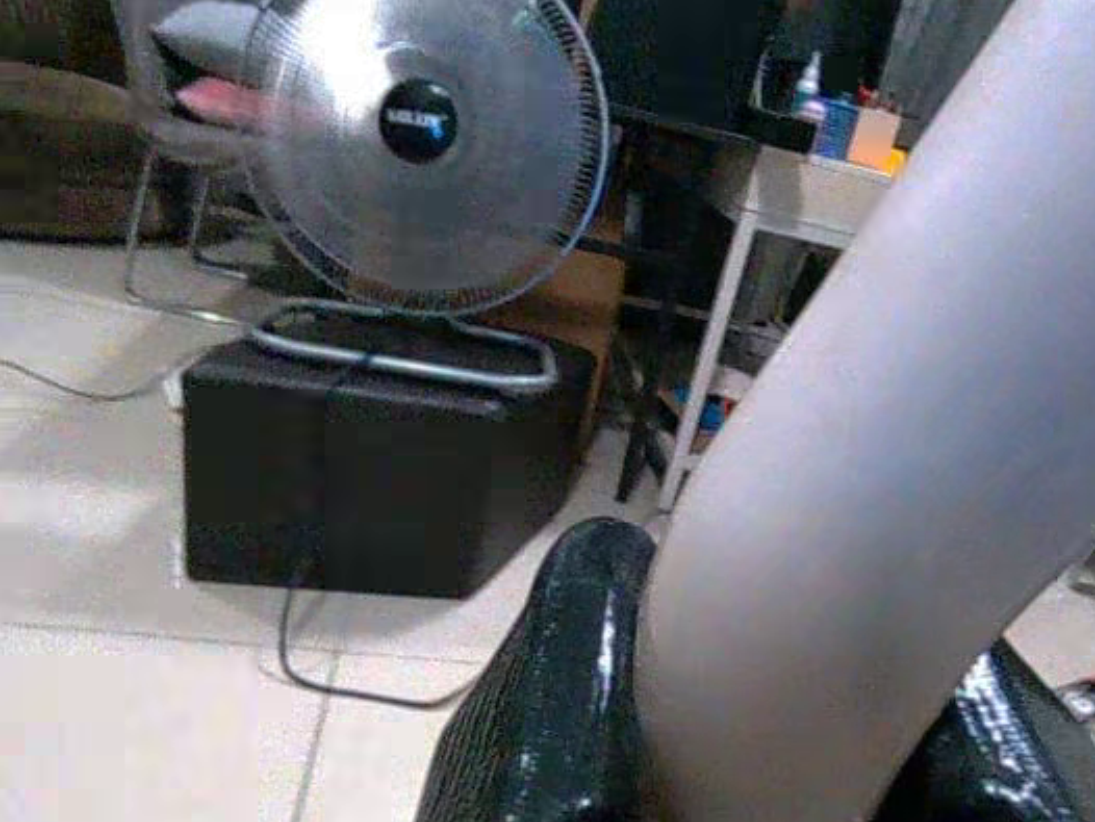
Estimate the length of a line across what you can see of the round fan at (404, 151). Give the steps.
True span ~ 40.3 cm
Endpoints: (246, 151), (604, 151)
Apparent span = 604 - 246 = 358 px
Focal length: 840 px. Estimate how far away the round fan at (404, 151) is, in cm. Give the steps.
Distance = focal length * true span / apparent span = 840 * 40.3 / 358 = 94.6 cm
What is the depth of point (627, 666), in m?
0.06
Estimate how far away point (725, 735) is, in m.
0.06
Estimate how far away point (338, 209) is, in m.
0.95
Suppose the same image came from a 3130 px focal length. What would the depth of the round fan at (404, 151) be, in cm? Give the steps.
Distance = focal length * true span / apparent span = 3130 * 40.3 / 358 = 352.3 cm
